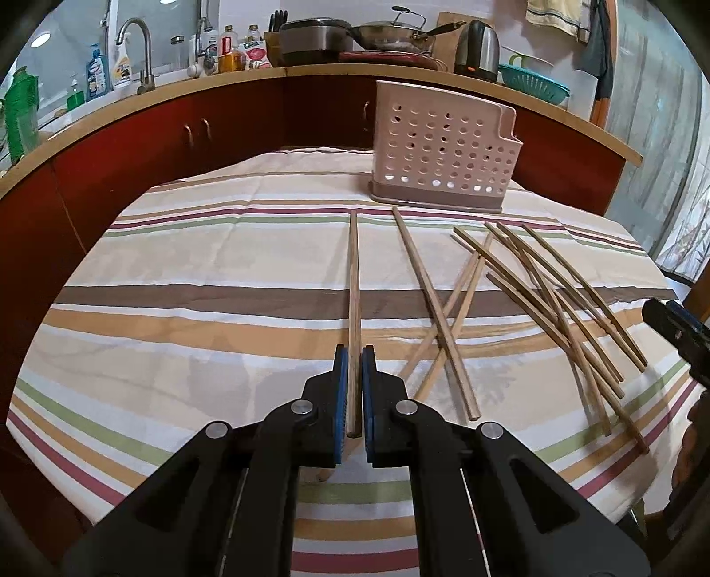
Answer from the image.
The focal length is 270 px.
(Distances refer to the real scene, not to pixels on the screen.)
Between point (514, 304) and point (436, 276), the distance is 7.5 centimetres.
Of point (504, 494) and point (481, 330), the one in front from the camera's view is point (504, 494).
From the lens, point (572, 304) is about 21.3 centimetres away.
Depth comparison of point (456, 152) and point (436, 276): the farther is point (456, 152).
The distance between the camera and point (514, 304) comes out to 21.1 centimetres.
